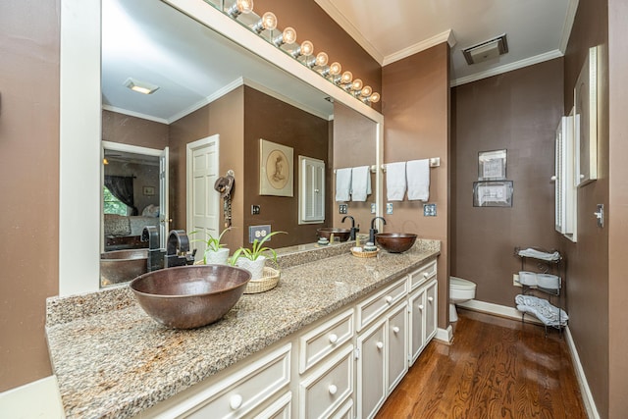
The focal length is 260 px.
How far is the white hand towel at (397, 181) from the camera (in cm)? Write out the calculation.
Opposite edges: (395, 162), (396, 201)
Real span ≈ 36.7 cm
Span in the image = √((396 − 395)² + (201 − 162)²) = 39 px
Distance = focal length × real span / span in the image = 260 × 36.7 / 39 = 244.7 cm
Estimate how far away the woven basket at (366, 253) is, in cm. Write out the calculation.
Opposite edges: (350, 251), (378, 252)
Real span ≈ 21.7 cm
Span in the image = √((378 − 350)² + (252 − 251)²) = 28 px
Distance = focal length × real span / span in the image = 260 × 21.7 / 28 = 201.5 cm
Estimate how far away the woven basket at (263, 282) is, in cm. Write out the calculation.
Opposite edges: (246, 294), (275, 268)
Real span ≈ 17.0 cm
Span in the image = √((275 − 246)² + (294 − 268)²) = 39 px
Distance = focal length × real span / span in the image = 260 × 17.0 / 39 = 113.3 cm
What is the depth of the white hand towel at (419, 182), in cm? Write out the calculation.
Opposite edges: (418, 159), (418, 200)
Real span ≈ 36.6 cm
Span in the image = 200 − 159 = 41 px
Distance = focal length × real span / span in the image = 260 × 36.6 / 41 = 232.1 cm
